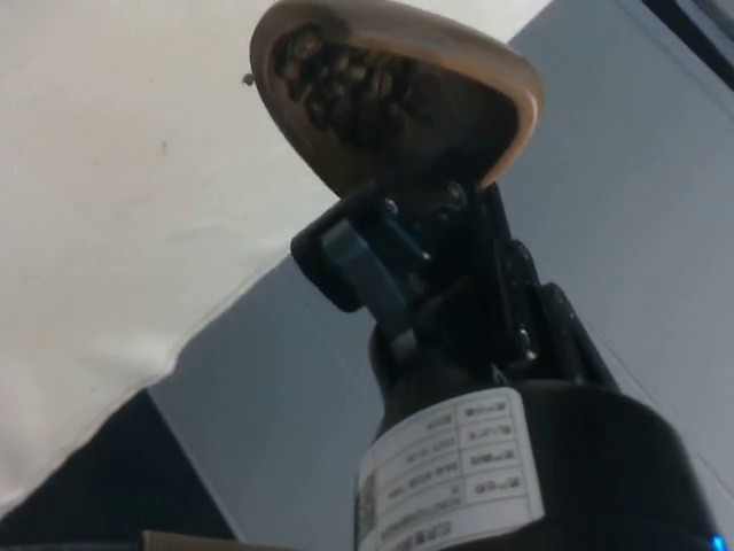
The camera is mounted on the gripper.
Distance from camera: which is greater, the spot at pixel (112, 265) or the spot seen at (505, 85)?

The spot at pixel (112, 265)

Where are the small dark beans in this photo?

They are inside the brown container at the end of the robot's hand.

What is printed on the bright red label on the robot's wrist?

The label on the wrist is white, not red, and its printed text is too blurry to read.

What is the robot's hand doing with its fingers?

It is holding a brown, scoop-like container.

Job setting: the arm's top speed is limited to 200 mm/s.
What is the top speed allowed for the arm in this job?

The arm's top speed is limited to 200 mm/s.

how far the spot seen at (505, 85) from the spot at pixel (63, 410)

62.9 centimeters

